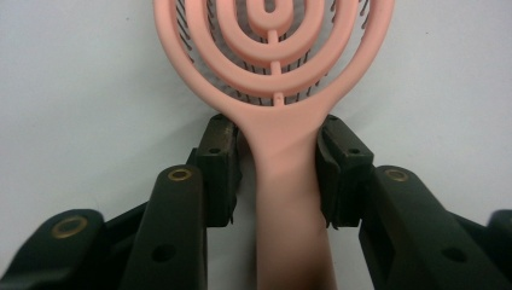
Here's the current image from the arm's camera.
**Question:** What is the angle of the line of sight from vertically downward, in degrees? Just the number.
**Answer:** 8

